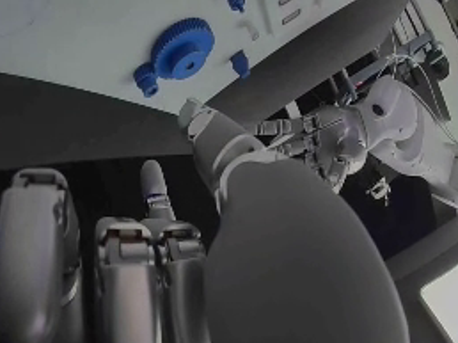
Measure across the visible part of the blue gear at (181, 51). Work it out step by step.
Real size ≈ 5.7 cm
Opposite edges: (158, 75), (207, 26)
Size in pixels = sqrt((207 - 158)^2 + (75 - 26)^2) = 69 px
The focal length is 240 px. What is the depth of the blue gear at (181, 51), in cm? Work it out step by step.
Depth = focal length * real size / size in pixels = 240 * 5.7 / 69 = 19.8 cm
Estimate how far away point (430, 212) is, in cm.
218.3
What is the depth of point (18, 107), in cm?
15.3
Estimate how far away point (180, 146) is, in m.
0.499
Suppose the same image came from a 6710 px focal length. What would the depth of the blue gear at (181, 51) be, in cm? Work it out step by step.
Depth = focal length * real size / size in pixels = 6710 * 5.7 / 69 = 554.3 cm
